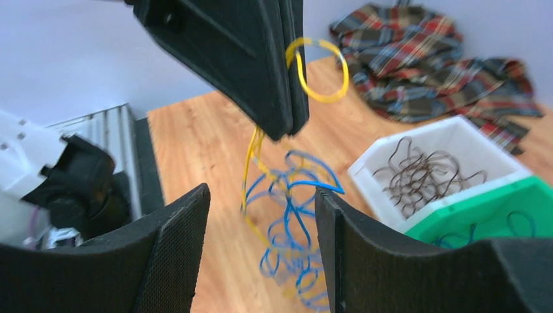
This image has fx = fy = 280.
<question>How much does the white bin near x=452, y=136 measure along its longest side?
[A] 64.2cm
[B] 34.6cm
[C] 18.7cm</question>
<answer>C</answer>
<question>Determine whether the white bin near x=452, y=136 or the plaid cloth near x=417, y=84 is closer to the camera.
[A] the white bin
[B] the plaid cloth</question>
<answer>A</answer>
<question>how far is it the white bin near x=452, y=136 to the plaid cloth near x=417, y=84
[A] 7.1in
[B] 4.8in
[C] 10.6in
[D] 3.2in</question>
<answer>A</answer>
